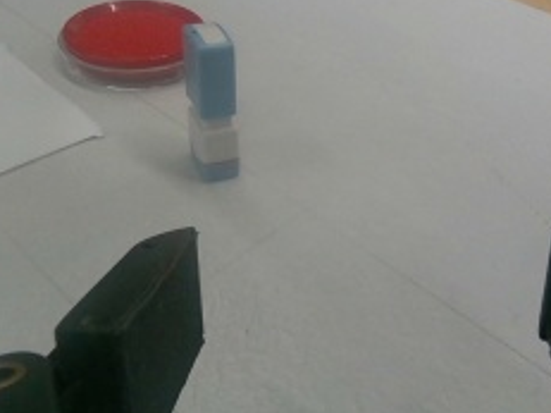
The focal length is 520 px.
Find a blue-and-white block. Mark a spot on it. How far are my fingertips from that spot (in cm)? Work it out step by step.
Where the fingertips would meet: at (366, 263), depth: about 11.2 cm
Blue-and-white block: at (208, 48), depth: about 18.6 cm
Forward = object depth - fingertip depth = 18.6 - 11.2 = 7.4 cm
Right of the fingertips: about -5.1 cm
Down from the fingertips: about -7.3 cm
Total distance = sqrt(forward^2 + right^2 + down^2) = sqrt(7.4^2 + (-5.1)^2 + (-7.3)^2) = 11.6 cm
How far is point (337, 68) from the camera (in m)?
0.306
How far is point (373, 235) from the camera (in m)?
0.212
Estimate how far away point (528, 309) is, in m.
0.194
